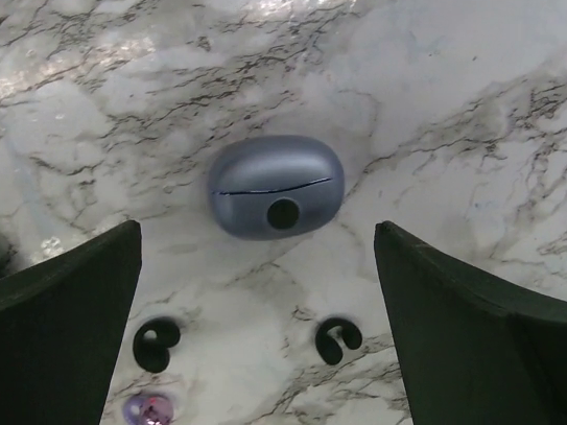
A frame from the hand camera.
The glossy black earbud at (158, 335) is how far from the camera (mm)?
209
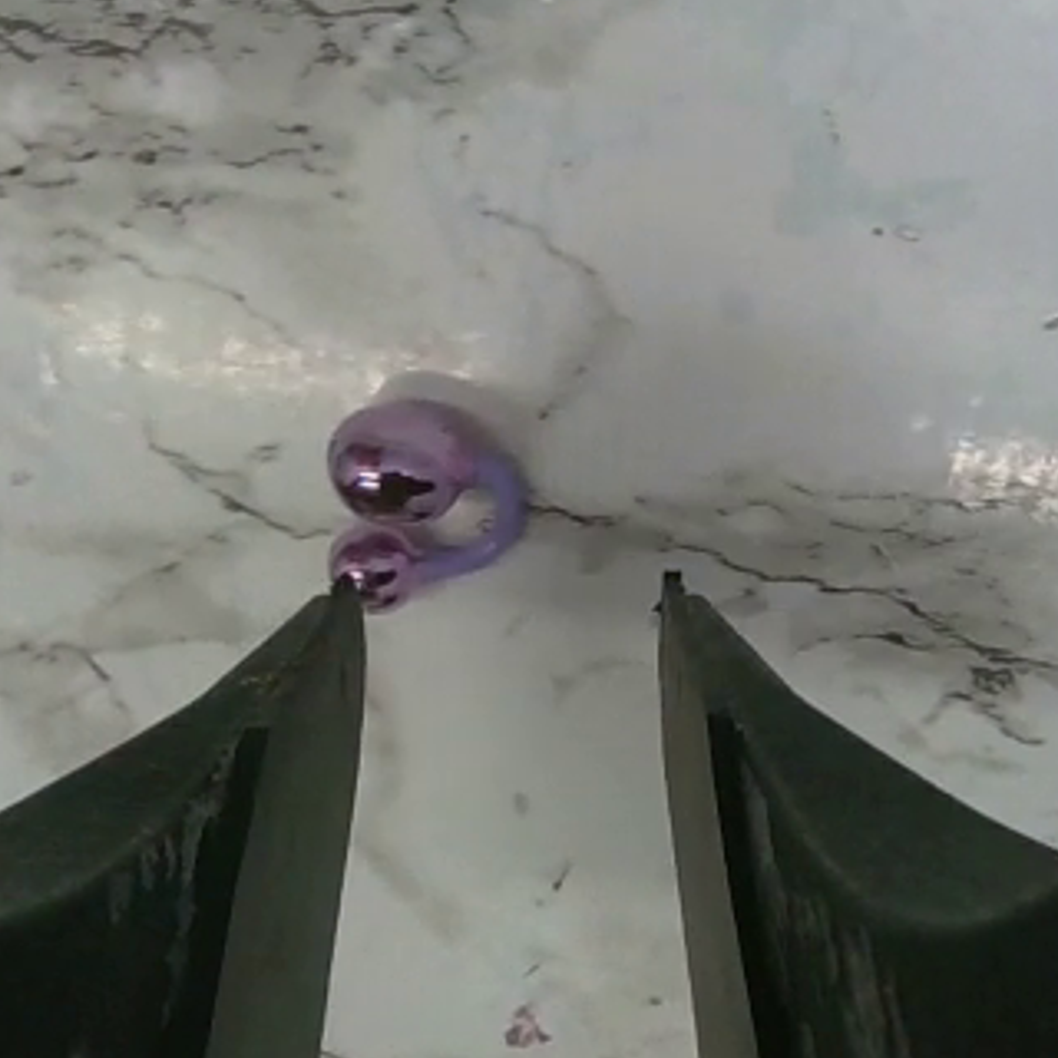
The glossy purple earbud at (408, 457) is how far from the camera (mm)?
171
